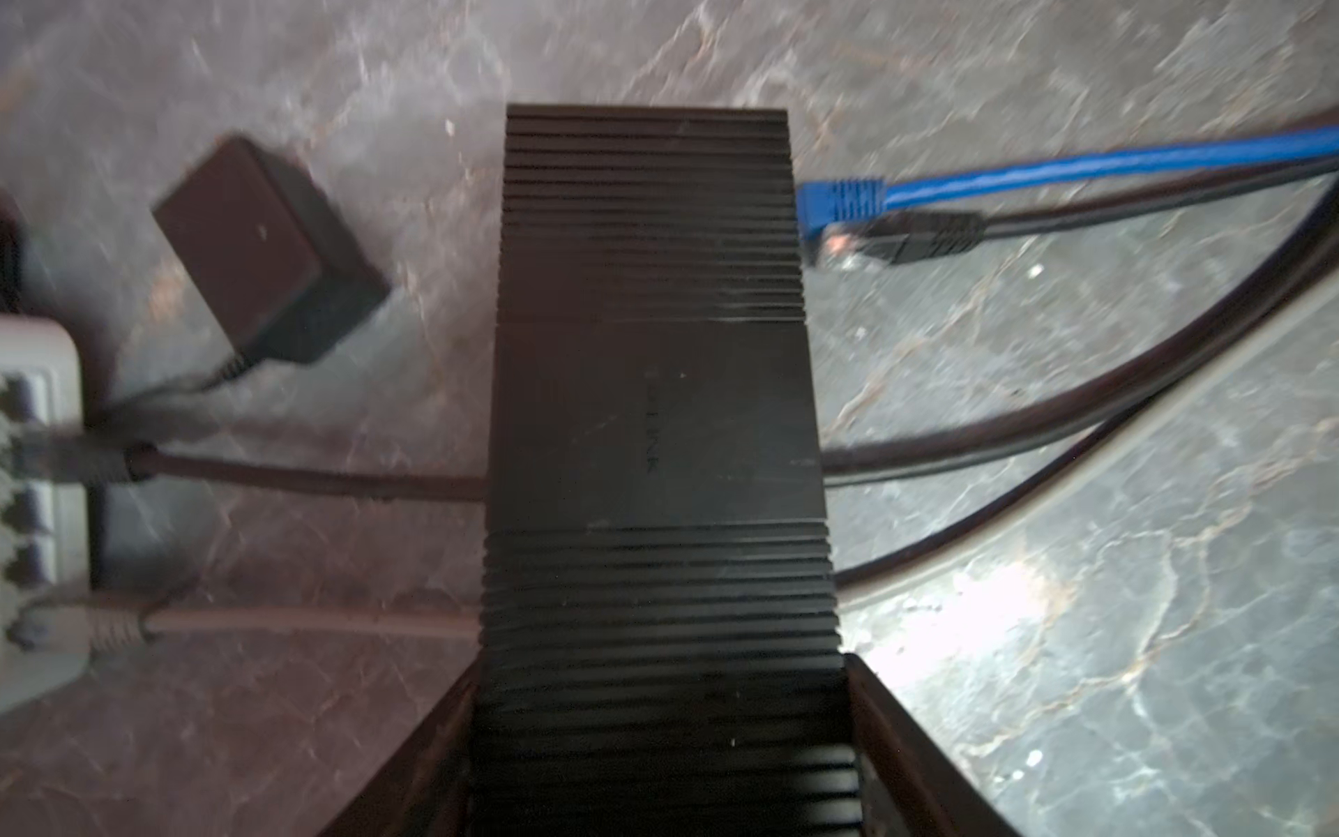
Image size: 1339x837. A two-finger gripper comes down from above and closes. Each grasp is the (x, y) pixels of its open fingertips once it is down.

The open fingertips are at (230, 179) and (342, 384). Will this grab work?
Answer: Yes

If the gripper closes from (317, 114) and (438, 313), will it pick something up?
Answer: No

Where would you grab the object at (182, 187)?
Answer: [[202, 378], [390, 156]]

